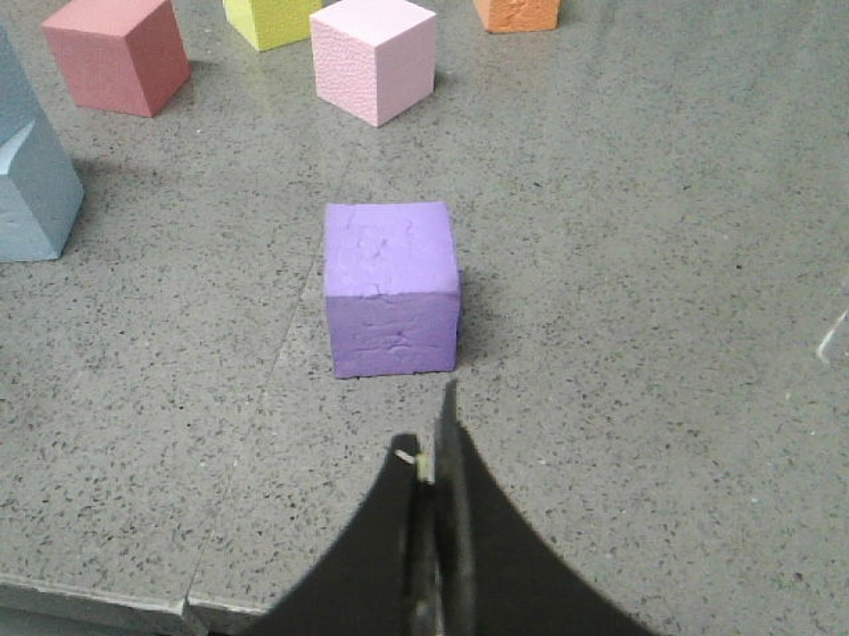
A straight line from the purple cube located at (390,261) to the blue block located at (40,184) would be 8 inches long.
The span of the purple cube located at (390,261) from edge to edge is 2 inches.
Seen from the camera, the blue block located at (40,184) lies at a depth of 14 inches.
The longest visible dimension of the purple cube located at (390,261) is 3 inches.
